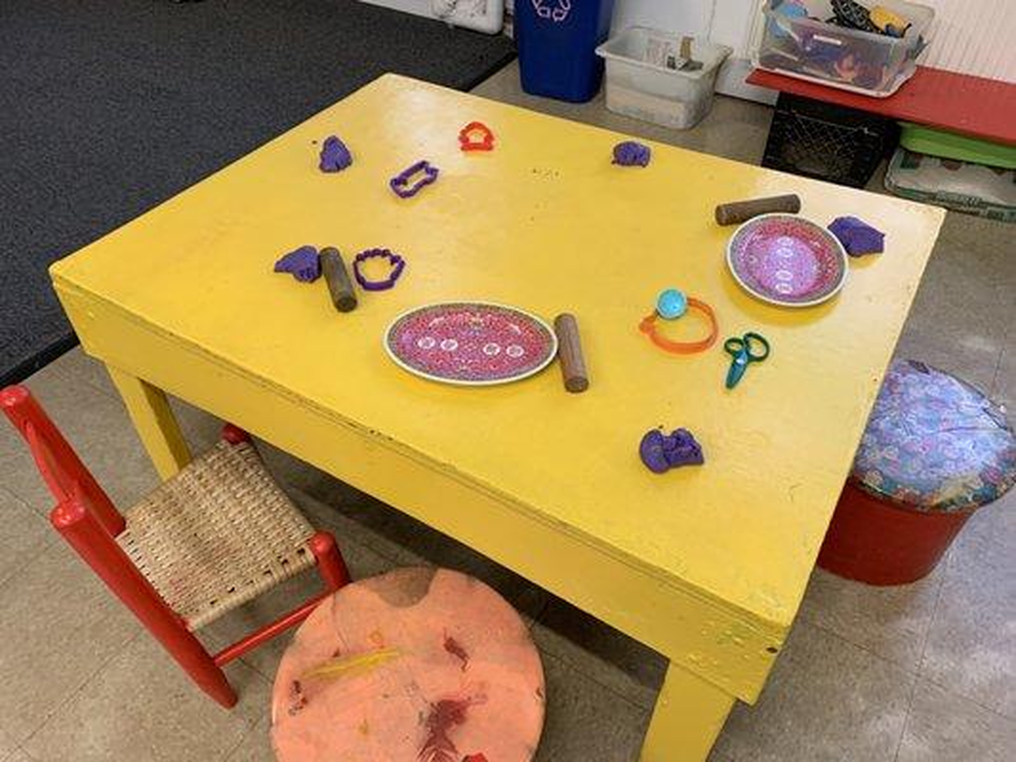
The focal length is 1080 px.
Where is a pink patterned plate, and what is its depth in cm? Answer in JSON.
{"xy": [471, 343], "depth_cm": 147.5}
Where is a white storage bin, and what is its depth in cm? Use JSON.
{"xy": [660, 77], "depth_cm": 320.1}
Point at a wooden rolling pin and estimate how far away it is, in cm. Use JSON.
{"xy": [755, 208], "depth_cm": 167.6}
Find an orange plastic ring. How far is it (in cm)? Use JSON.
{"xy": [683, 345], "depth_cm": 147.4}
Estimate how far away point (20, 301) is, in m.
2.518
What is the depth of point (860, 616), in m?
1.889
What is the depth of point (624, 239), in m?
1.671
